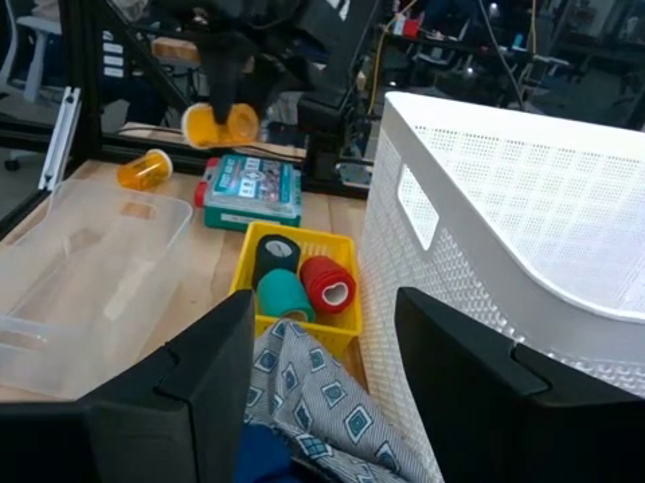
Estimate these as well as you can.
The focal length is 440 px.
1. Can you tell how far pixel column 28, row 140 is from the camera (cm)? Return JSON.
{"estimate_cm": 64.2}
2. Which is at less depth: pixel column 247, row 211 or pixel column 278, row 28? Return JSON.
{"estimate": "pixel column 278, row 28"}
3. how far away is pixel column 245, row 341 from pixel column 247, row 211
(Unit: cm) Return JSON.
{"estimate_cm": 46.1}
4. Is pixel column 307, row 146 further away from the camera than pixel column 336, row 381? Return JSON.
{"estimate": true}
5. Estimate the true distance between pixel column 336, row 381 and pixel column 307, row 146. (Unit: cm) Return JSON.
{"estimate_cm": 44.3}
